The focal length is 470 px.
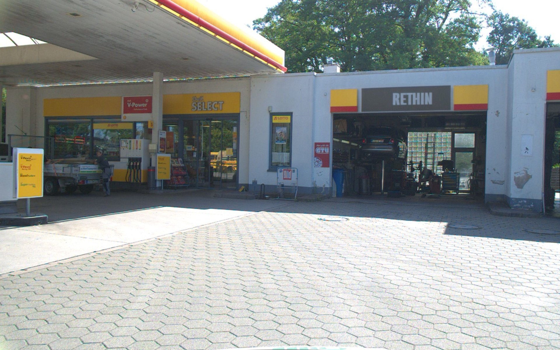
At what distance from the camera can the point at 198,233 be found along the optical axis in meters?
8.47

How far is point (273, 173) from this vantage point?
1831 cm

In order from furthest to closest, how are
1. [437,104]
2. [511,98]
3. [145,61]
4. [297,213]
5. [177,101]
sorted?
[177,101] → [145,61] → [437,104] → [511,98] → [297,213]

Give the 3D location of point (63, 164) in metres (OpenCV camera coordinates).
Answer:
(-7.65, -0.24, 16.28)

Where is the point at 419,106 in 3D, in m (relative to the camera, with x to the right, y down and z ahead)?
(4.78, -2.22, 16.67)

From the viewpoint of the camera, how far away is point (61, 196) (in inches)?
592

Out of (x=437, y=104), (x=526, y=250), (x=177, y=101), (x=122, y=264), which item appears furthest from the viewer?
(x=177, y=101)

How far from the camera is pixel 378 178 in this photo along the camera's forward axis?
25811mm

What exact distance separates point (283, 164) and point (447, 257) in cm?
1069

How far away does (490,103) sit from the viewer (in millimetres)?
15900

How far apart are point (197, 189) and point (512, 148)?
11.3 meters

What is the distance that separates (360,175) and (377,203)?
616 centimetres

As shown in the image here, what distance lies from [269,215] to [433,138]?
1635 cm

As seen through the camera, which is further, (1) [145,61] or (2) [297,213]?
(1) [145,61]

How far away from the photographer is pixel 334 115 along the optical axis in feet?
59.6

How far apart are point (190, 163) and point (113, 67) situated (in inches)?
189

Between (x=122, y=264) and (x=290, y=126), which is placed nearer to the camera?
(x=122, y=264)

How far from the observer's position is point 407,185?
78.7 ft

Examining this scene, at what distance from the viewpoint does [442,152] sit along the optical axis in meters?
24.9

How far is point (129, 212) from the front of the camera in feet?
36.4

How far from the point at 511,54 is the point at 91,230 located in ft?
42.1

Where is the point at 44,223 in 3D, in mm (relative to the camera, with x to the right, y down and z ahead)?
(-4723, 958, 9248)
